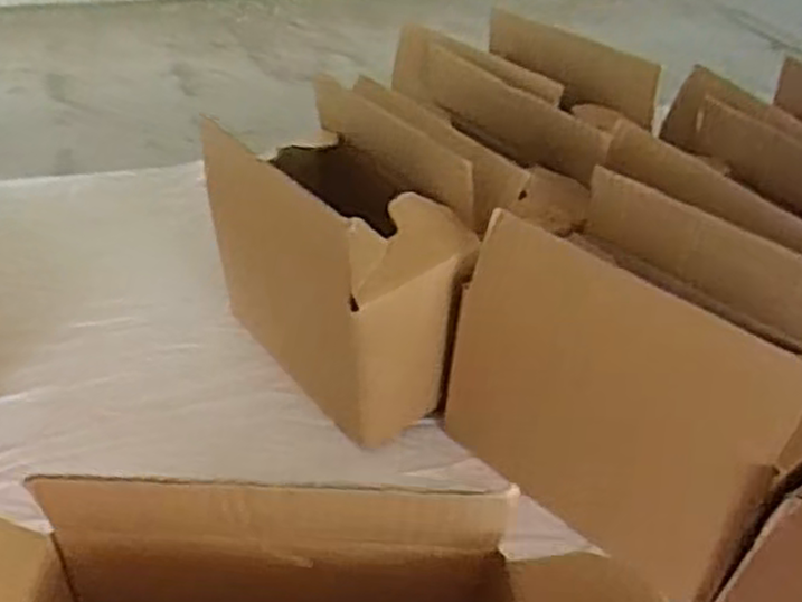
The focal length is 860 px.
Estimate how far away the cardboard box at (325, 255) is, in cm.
55.3
